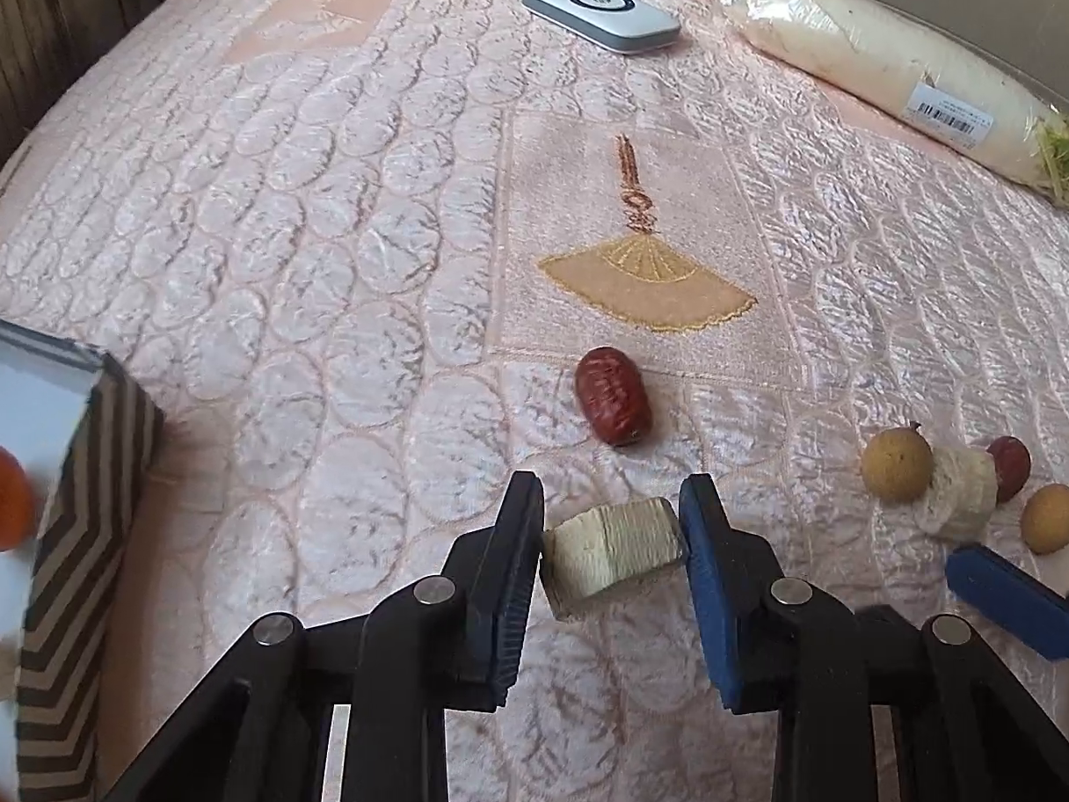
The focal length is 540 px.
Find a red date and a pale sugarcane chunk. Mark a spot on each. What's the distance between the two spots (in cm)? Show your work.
Red date: at (614, 397), depth ≈ 14.6 cm
Pale sugarcane chunk: at (612, 556), depth ≈ 9.7 cm
Difference in the image plane ≈ 2.7 cm
Depth difference = 14.6 - 9.7 = 4.9 cm
Straight-line distance = sqrt(difference in the image plane^2 + depth difference^2) = sqrt(2.7^2 + 4.9^2) = 5.6 cm
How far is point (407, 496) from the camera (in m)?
0.134
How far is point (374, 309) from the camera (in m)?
0.161
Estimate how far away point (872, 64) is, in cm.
26.7
